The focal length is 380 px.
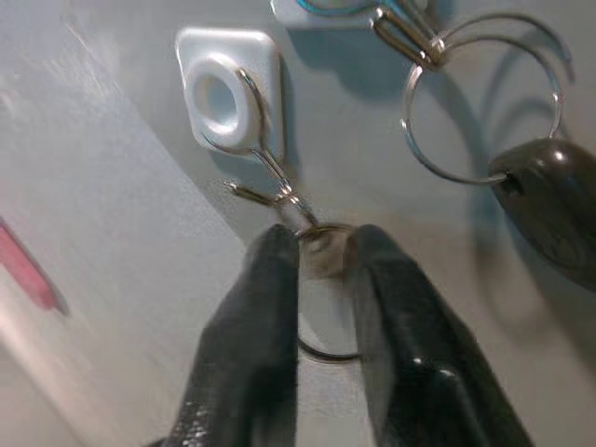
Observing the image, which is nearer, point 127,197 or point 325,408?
point 325,408

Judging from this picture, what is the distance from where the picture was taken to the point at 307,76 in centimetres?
9.7

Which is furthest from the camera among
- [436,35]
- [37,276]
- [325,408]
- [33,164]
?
[37,276]

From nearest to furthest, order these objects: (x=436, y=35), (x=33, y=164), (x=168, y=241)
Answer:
(x=436, y=35) → (x=168, y=241) → (x=33, y=164)

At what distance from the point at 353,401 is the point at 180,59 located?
142 millimetres

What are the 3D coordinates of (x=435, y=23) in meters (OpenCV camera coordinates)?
(0.026, -0.037, 0.071)

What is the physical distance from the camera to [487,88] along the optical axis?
75 millimetres

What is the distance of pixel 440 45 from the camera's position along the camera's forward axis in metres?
0.073

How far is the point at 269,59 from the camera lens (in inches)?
3.98

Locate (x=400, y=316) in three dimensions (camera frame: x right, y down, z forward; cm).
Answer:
(1.8, 1.7, 6.7)

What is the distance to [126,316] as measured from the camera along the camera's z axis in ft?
1.058

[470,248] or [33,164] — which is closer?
[470,248]

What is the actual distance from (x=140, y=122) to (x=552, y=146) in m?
0.155

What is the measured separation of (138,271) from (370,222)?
20.1 centimetres

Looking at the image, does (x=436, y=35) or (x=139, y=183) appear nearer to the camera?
(x=436, y=35)

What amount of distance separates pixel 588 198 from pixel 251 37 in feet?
0.279

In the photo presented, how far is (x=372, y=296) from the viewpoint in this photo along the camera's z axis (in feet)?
0.250

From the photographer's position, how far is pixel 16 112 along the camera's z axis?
26.6 cm

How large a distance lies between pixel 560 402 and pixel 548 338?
0.019 m

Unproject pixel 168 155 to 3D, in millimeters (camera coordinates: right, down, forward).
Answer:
(-56, -27, 163)

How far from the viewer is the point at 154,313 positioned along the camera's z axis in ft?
0.893

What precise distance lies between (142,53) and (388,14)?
101 mm

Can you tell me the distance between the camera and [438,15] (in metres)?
0.070
